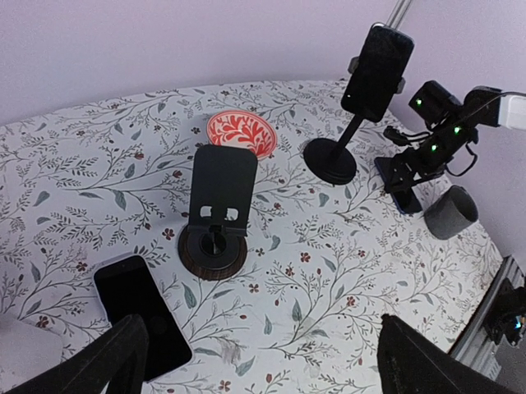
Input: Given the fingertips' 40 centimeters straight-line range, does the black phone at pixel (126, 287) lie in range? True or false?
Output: true
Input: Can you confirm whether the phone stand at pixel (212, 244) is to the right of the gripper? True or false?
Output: false
